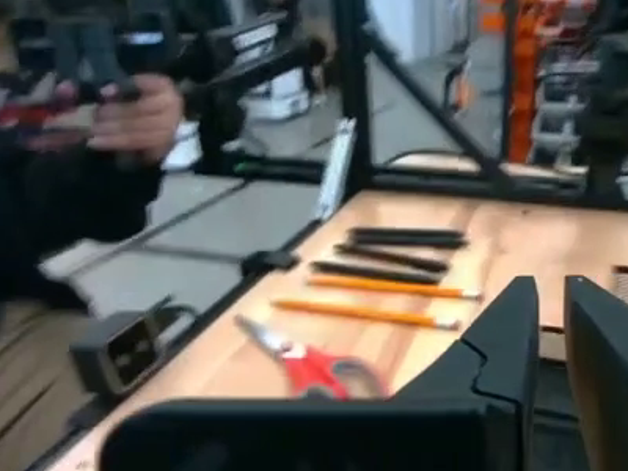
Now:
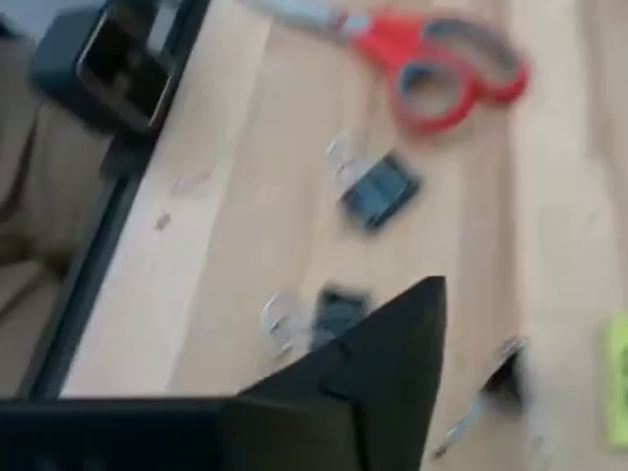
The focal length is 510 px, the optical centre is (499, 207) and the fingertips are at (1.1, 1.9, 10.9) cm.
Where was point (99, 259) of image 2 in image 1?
out of view
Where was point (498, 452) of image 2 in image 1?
out of view
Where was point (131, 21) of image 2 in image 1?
[152, 324]
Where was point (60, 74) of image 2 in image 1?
[88, 349]
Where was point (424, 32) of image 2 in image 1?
[332, 367]
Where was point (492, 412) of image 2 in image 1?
out of view
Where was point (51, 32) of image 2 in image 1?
[104, 321]
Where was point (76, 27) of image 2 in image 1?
[119, 321]
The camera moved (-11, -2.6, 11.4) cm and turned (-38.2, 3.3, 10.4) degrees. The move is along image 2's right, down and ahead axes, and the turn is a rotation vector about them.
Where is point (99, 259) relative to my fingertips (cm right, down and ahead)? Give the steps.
Match in image 1: out of view, so can't triangulate
Depth ~ 23.0 cm
Right of the camera ~ -18.3 cm
Down from the camera ~ 2.4 cm
Offset = (right, down, depth) - fingertips = (-18.3, 2.4, 23.0) - (1.1, 1.9, 10.9) = (-19.4, 0.5, 12.1) cm
If I closed now, would that point be between the fingertips? no
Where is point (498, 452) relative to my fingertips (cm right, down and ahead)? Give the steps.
Match in image 1: out of view, so can't triangulate
Depth ~ 18.3 cm
Right of the camera = (x - centre x) * depth / focal length = (498 - 499) * 18.3 / 510 = 0.0 cm
Down from the camera = (y - centre y) * depth / focal length = (452 - 207) * 18.3 / 510 = 8.8 cm
Offset = (right, down, depth) - fingertips = (0.0, 8.8, 18.3) - (1.1, 1.9, 10.9) = (-1.1, 6.9, 7.4) cm
If I closed now, would that point be between the fingertips? no
